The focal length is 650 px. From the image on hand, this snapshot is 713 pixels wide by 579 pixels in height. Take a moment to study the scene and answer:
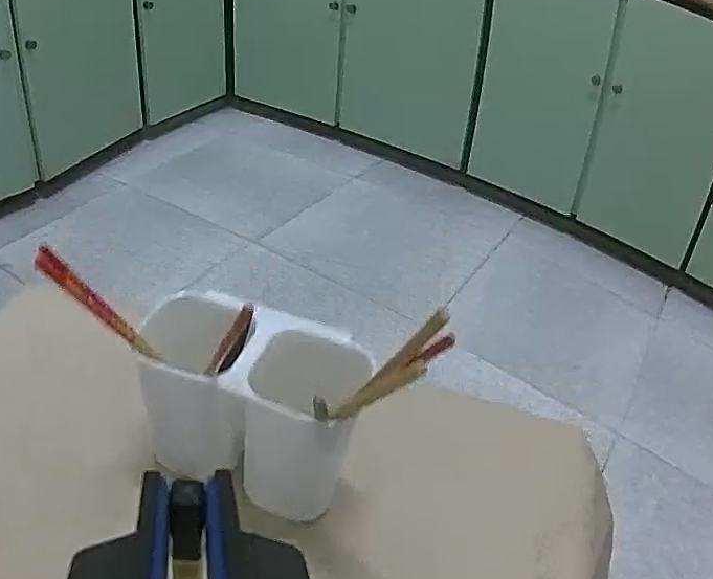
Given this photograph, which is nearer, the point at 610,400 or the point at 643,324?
the point at 610,400

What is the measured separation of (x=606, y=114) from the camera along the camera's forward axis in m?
1.617

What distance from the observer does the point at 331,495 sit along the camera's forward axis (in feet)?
1.449

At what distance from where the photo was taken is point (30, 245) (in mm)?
1504

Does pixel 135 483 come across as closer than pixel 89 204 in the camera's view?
Yes

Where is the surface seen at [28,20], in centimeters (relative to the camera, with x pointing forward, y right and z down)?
(141.4, -80.4, -72.6)

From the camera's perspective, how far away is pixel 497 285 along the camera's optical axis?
1607mm

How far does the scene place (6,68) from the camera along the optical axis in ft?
4.640

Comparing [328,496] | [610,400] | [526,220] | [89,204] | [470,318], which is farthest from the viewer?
[526,220]

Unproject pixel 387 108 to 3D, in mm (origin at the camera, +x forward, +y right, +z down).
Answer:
(1995, 117, -569)

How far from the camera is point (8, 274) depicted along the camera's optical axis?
1.397 m

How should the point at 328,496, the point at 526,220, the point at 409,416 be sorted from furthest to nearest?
the point at 526,220 > the point at 409,416 > the point at 328,496

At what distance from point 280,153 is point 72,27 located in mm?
769

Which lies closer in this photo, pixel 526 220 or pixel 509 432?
pixel 509 432

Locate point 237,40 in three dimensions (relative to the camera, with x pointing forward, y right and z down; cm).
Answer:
(215.9, -38.6, -89.5)

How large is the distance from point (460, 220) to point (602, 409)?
727 millimetres

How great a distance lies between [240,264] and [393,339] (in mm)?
424

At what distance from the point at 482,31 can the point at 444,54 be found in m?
0.147

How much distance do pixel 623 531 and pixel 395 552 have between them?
0.829 m

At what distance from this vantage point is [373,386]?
343 mm

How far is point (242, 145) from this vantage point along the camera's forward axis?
2075 millimetres

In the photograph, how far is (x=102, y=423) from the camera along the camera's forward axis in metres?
0.482

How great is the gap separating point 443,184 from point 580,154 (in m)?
0.462
